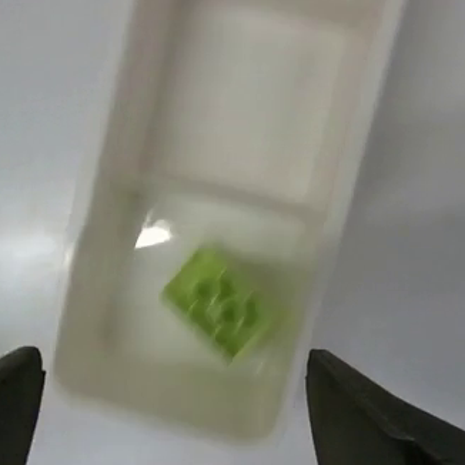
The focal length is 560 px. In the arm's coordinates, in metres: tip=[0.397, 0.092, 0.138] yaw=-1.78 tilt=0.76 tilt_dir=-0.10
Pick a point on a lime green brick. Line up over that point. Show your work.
Lime green brick: pixel (214, 297)
Where the gripper would land: (204, 308)
Gap right in the image ~ 0.005 m
Gap up in the image ~ 0.005 m
Image right, in the arm's axes = (cos(yaw), sin(yaw)) = (cos(-1.78), sin(-1.78)) = (-0.208, -0.978)
Image up, in the arm's axes = (-sin(yaw), cos(yaw)) = (0.978, -0.208)
Move = gap right * image right + gap up * image up = 0.005 * (-0.208, -0.978) + 0.005 * (0.978, -0.208) = (0.004, -0.006) m
Goal = tip + move = (0.397, 0.092) + (0.004, -0.006) = (0.401, 0.086) m
Length of the move = sqrt(0.004**2 + (-0.006)**2) = 0.007 m
Lined up to begin with (within 0.02 m)? 0.007 < 0.02, so yes
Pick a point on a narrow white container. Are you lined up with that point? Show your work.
Narrow white container: pixel (256, 64)
Where the gripper would land: (204, 308)
Gap right in the image ~ 0.021 m
Gap up in the image ~ 0.109 m
Image right, in the arm's axes = (cos(yaw), sin(yaw)) = (cos(-1.78), sin(-1.78)) = (-0.208, -0.978)
Image up, in the arm's axes = (-sin(yaw), cos(yaw)) = (0.978, -0.208)
Move = gap right * image right + gap up * image up = 0.021 * (-0.208, -0.978) + 0.109 * (0.978, -0.208) = (0.102, -0.043) m
Goal = tip + move = (0.397, 0.092) + (0.102, -0.043) = (0.499, 0.049) m
Length of the move = sqrt(0.102**2 + (-0.043)**2) = 0.111 m
Lined up (within 0.02 m)? 0.111 >= 0.02, so no
